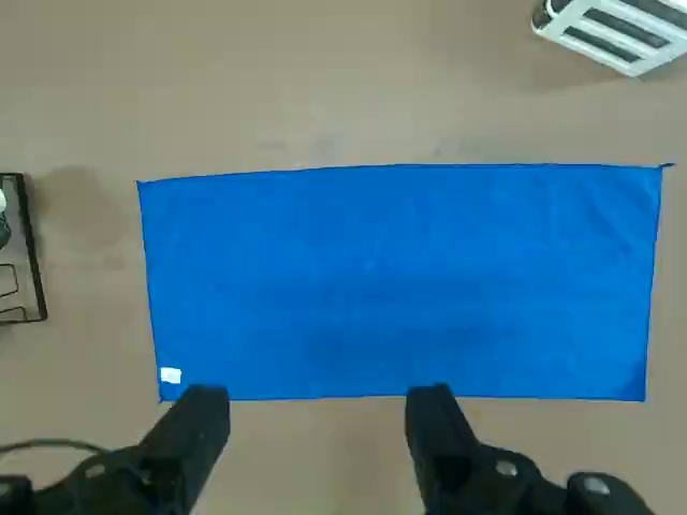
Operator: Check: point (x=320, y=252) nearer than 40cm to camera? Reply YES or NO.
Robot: NO
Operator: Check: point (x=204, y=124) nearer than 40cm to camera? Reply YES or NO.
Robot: NO
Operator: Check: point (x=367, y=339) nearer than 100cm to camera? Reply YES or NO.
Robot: YES
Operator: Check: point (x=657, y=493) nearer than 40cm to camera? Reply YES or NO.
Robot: NO
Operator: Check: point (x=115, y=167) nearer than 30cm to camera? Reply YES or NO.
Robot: NO
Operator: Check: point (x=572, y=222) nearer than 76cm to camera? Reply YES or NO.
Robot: YES
